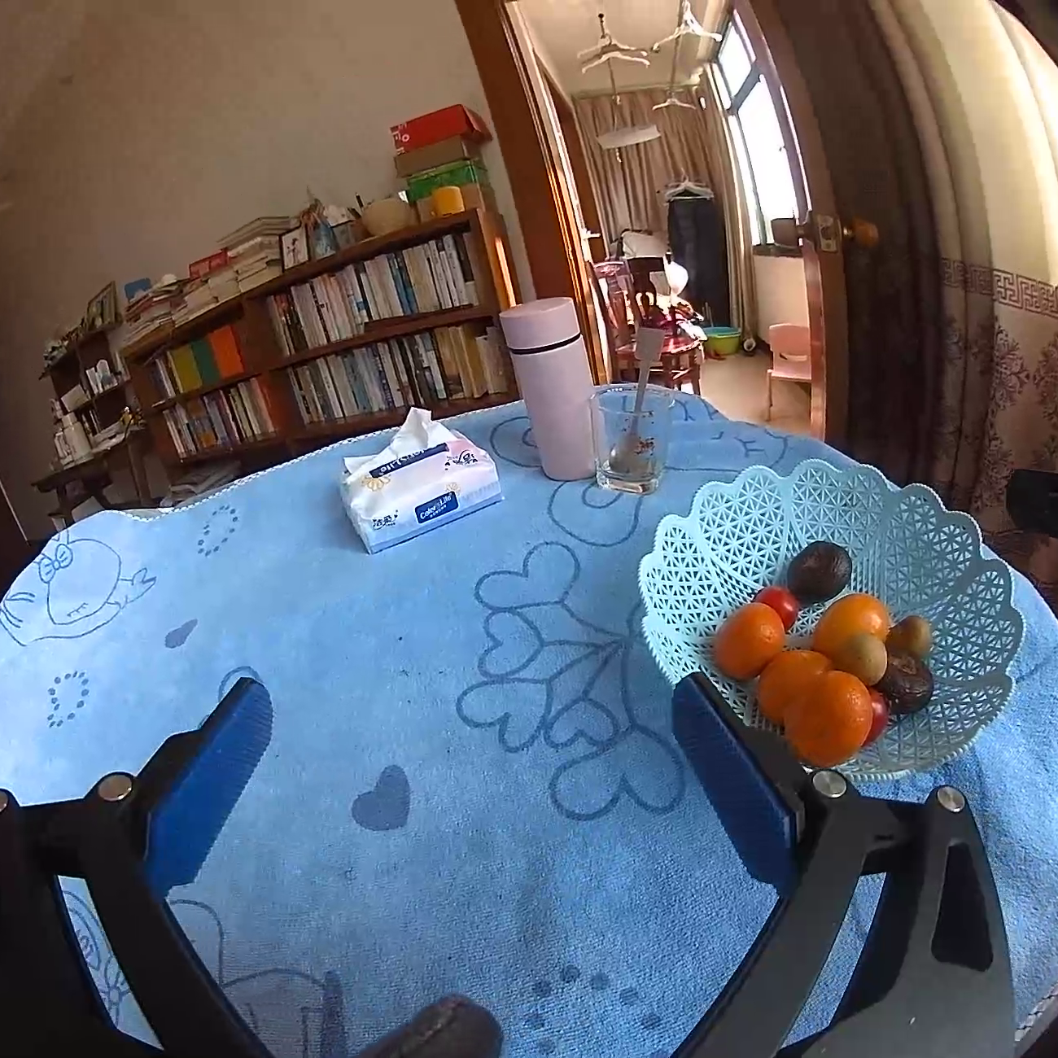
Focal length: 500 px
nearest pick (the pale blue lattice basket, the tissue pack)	The pale blue lattice basket
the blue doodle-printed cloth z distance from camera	20.6cm
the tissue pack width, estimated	12.3cm
